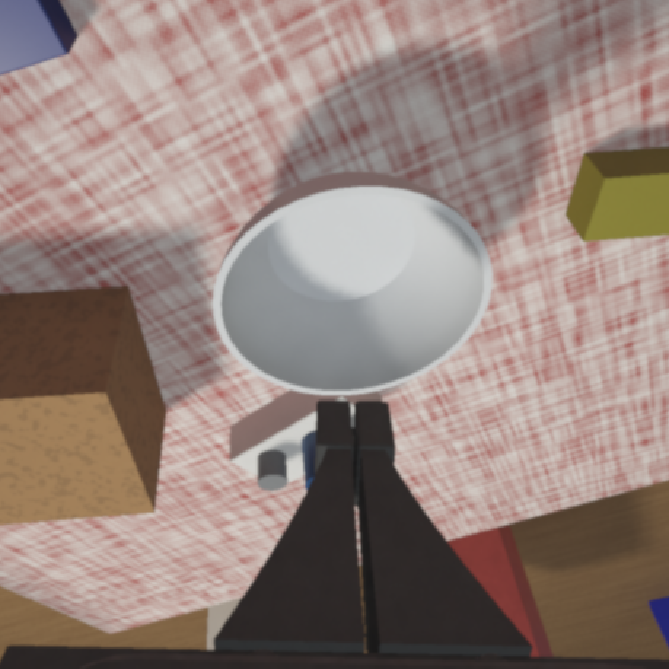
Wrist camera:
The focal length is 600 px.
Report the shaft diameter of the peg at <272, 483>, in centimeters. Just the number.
1.4

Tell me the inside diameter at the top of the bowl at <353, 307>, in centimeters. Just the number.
8.3

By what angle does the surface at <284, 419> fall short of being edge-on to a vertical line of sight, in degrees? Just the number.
1

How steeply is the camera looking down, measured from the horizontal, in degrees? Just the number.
44

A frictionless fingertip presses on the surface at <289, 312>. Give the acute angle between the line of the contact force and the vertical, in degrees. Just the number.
56

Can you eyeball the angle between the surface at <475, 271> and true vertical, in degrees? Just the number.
14

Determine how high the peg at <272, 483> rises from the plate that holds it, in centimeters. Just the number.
1.3

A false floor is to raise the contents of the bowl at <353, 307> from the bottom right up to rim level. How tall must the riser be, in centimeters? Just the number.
3.2

